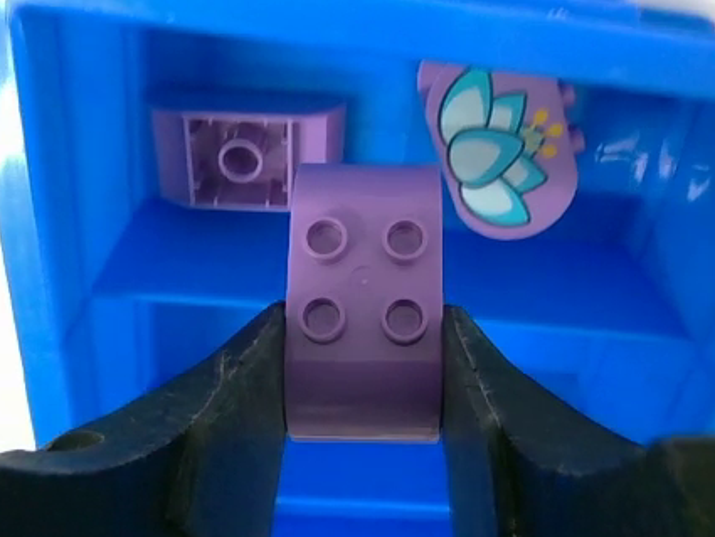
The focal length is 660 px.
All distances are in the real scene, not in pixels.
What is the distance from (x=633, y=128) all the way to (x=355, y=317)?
140 mm

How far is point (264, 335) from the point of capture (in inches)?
4.81

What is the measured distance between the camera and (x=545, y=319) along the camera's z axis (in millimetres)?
200

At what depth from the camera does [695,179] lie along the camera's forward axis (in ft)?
0.672

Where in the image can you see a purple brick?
[364,324]

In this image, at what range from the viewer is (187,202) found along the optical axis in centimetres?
21.0

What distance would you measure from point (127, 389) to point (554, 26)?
0.588ft

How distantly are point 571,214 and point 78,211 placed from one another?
16.4cm

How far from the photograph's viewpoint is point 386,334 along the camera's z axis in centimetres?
13.3

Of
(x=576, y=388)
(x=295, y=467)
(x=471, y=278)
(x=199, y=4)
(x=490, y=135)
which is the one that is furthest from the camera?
(x=576, y=388)

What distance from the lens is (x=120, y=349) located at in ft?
0.713

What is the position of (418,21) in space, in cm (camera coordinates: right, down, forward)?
(1.2, -4.8, 12.6)

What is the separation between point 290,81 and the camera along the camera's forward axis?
21.2 centimetres

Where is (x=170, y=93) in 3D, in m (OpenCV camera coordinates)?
(-0.059, -0.055, 0.208)

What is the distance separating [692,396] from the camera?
0.198m

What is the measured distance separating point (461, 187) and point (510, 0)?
2.64 inches

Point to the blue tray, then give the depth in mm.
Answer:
(26, 172), 140 mm

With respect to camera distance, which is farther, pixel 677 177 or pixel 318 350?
pixel 677 177

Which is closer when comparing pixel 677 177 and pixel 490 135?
pixel 490 135
